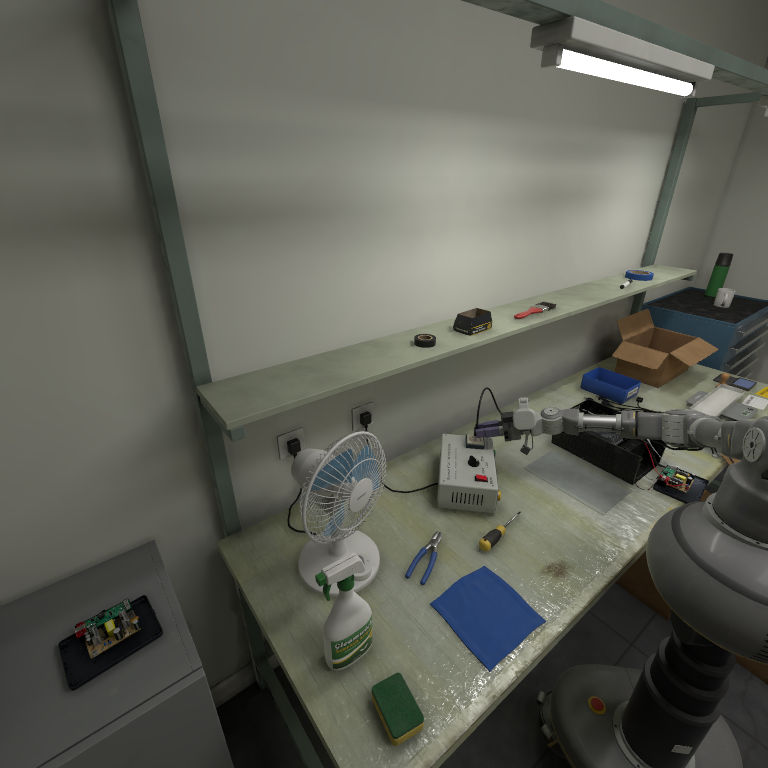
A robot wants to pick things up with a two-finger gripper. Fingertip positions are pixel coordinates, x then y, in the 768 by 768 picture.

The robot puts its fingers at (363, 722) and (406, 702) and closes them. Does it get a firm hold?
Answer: No

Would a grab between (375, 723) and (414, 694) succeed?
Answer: Yes

